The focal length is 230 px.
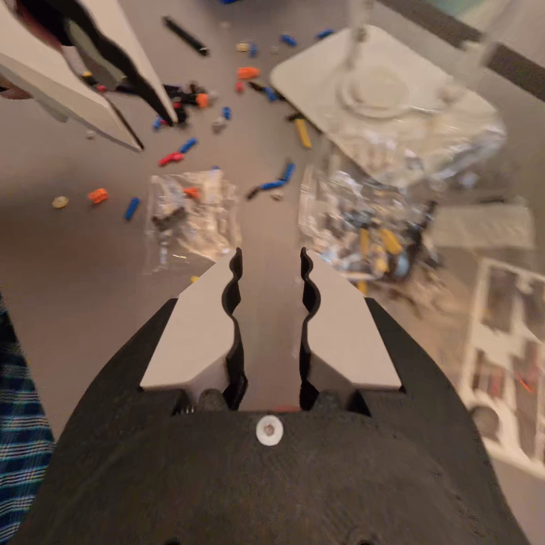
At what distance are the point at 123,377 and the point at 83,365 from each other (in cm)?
18.0

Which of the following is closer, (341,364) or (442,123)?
(341,364)

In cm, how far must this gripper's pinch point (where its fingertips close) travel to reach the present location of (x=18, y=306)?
24.4

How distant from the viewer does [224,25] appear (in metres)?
0.319

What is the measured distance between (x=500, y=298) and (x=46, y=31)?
0.379 m

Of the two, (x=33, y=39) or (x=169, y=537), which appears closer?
(x=169, y=537)

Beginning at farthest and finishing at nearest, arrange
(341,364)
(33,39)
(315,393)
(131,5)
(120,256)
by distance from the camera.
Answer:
(131,5), (120,256), (315,393), (33,39), (341,364)

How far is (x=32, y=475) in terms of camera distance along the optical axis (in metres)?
0.194

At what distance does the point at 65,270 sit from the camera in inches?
8.61

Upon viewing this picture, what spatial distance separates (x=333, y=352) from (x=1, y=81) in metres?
0.225

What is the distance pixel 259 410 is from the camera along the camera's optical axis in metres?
0.175

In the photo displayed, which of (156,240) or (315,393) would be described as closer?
(315,393)

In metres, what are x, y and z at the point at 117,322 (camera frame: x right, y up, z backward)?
(-0.136, -0.044, -0.201)

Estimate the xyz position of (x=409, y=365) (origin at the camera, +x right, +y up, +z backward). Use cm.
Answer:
(4.0, -2.7, -6.8)

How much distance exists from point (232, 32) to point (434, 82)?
0.274m

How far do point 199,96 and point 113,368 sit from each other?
0.315 metres

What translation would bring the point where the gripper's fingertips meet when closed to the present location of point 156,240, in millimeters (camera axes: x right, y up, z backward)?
(-114, 16, -72)

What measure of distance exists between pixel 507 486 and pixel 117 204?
0.396 m

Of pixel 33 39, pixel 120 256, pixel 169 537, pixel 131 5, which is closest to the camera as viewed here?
pixel 169 537

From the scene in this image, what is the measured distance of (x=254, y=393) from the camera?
17.9 centimetres

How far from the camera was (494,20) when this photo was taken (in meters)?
0.167

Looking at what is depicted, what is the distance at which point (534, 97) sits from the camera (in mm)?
258

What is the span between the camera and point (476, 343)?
0.181 m

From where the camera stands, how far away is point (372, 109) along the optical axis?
0.254 meters

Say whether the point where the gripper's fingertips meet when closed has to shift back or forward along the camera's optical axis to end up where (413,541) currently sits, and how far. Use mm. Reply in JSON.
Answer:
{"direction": "back", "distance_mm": 116}

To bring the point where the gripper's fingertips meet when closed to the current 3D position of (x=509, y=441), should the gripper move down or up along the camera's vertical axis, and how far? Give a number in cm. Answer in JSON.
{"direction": "down", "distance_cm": 13.4}

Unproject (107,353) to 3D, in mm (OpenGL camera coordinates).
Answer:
(-139, -68, -193)
